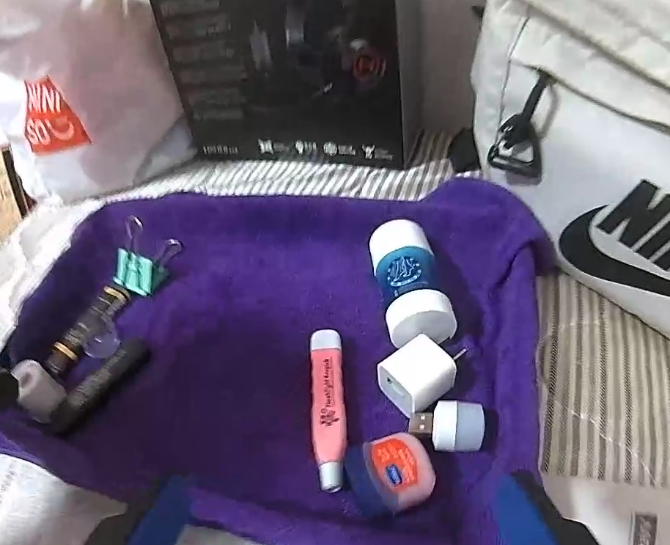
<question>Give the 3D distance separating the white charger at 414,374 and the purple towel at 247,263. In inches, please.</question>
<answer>6.2 inches</answer>
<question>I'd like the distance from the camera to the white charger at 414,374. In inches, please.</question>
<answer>8.1 inches</answer>
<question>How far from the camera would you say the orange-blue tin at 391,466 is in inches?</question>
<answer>7.0 inches</answer>
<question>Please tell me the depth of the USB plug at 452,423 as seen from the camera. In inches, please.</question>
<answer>7.4 inches</answer>
